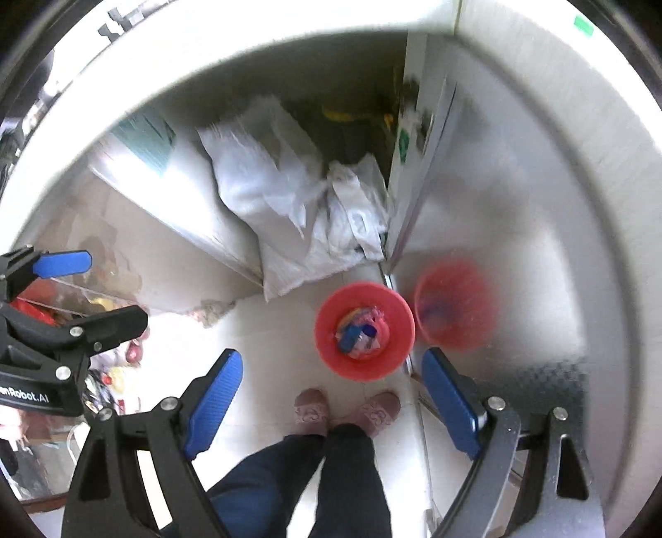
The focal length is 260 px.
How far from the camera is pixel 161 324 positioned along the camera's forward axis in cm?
85.3

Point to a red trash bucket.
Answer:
[397,344]

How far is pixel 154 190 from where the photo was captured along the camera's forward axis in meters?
0.260

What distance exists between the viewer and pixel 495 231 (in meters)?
0.168

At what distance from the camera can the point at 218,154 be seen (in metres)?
0.364

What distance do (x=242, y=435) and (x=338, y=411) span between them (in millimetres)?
361

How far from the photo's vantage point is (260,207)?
1.430 feet

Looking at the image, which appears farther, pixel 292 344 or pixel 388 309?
pixel 292 344

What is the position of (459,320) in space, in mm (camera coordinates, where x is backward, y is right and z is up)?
(-302, 167, -51)

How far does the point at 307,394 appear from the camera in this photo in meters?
0.733

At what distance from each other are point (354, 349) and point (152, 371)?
2.779 feet

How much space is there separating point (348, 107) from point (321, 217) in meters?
0.322

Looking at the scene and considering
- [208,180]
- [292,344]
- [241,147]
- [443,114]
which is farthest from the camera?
[292,344]

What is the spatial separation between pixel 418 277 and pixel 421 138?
0.269 meters

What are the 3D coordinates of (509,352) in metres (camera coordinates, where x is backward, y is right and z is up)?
(-0.185, 0.162, -0.065)

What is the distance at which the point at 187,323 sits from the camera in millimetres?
845

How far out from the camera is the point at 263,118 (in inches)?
14.05

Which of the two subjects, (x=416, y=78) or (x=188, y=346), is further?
(x=188, y=346)
